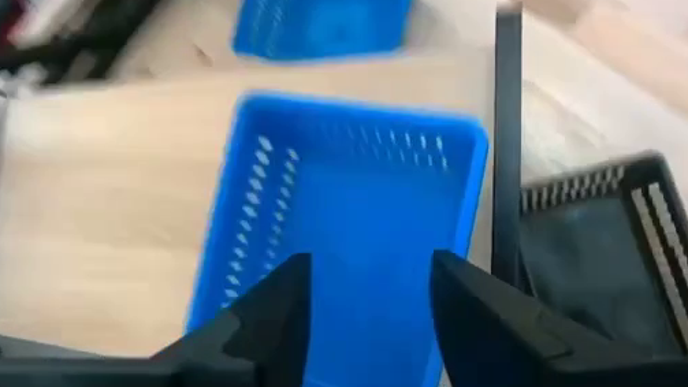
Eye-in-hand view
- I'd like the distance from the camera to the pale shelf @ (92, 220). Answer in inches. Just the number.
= 12.8
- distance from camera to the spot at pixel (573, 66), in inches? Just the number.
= 14.5
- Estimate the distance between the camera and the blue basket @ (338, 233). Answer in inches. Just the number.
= 9.7
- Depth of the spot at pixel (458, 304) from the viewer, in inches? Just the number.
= 3.4
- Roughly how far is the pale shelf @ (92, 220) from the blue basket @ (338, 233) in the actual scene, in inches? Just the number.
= 7.9
